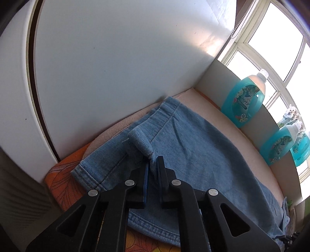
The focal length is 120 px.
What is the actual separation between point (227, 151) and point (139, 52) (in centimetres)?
24.5

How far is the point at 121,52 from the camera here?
89 mm

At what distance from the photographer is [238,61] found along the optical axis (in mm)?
882

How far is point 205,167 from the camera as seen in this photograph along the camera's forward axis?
0.17 metres

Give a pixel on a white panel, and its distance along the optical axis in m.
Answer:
[116, 68], 0.100 m

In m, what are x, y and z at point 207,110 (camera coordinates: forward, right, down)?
(0.382, 0.188, -0.066)

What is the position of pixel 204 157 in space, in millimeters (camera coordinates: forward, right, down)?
(185, 87, 47)

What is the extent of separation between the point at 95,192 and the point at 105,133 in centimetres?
9.8

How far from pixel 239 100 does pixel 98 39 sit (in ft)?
1.80

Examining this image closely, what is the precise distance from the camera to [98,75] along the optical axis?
0.293ft

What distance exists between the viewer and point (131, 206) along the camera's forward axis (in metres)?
0.06

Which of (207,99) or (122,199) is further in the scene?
(207,99)

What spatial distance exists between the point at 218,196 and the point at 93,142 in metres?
0.14

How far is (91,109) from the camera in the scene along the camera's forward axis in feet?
0.37

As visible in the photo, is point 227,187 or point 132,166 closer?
point 132,166

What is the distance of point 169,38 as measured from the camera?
0.12m

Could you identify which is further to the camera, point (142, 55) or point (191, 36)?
point (191, 36)

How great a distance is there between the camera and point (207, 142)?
21.7cm
